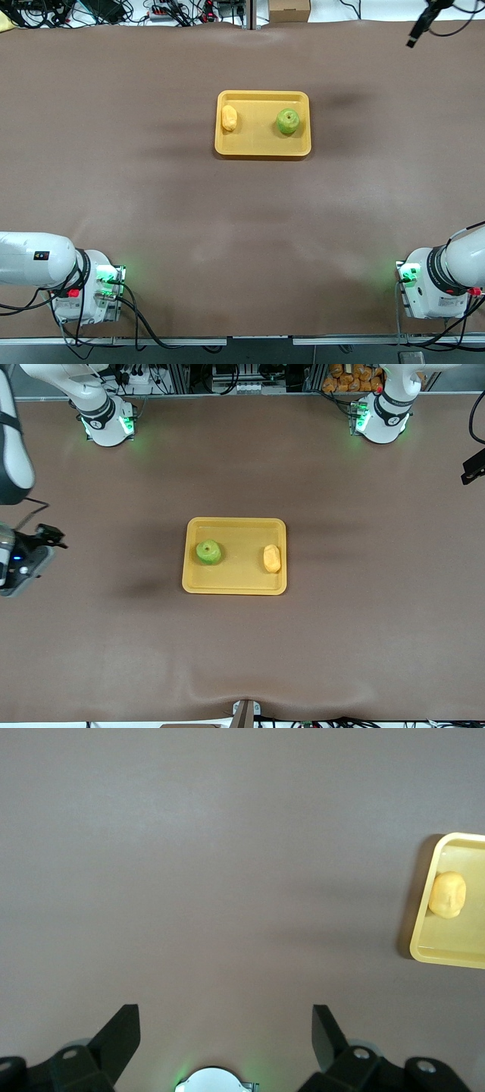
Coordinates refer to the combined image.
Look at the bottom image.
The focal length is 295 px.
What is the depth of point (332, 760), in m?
0.545
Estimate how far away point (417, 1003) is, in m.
0.645
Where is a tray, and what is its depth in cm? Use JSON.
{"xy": [447, 949], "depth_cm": 62.1}
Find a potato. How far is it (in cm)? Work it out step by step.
Location: (449, 894)
Edge pixels: (443, 917), (453, 871)
Apparent size = sqrt((453 - 443)**2 + (917 - 871)**2) = 47 px
Real size ~ 8.9 cm
Distance = focal length * real size / apparent size = 295 * 8.9 / 47 = 55.9 cm
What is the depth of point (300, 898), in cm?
60.5
